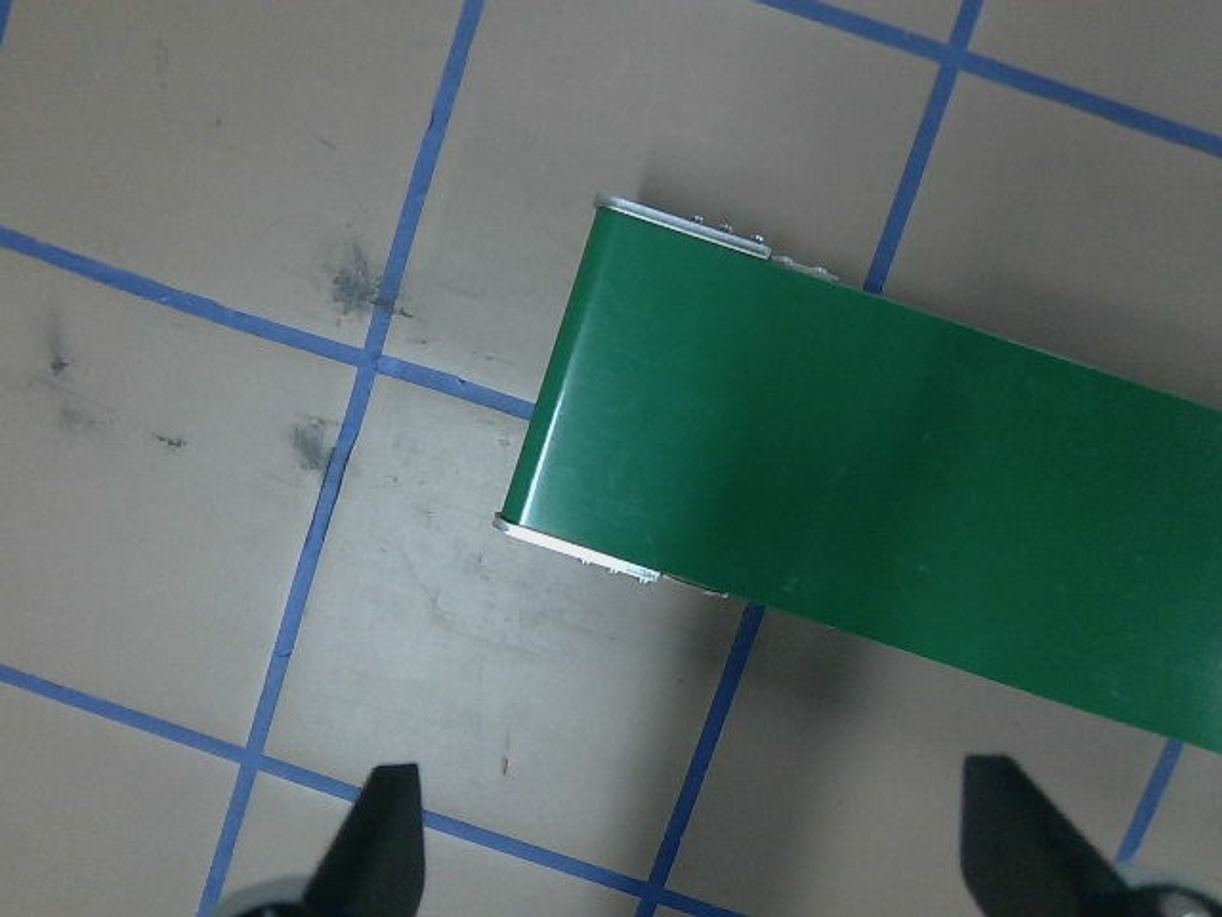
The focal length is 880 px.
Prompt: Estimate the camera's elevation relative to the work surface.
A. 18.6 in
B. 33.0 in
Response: A. 18.6 in

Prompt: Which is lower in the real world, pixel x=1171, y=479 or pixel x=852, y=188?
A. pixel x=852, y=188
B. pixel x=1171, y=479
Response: A. pixel x=852, y=188

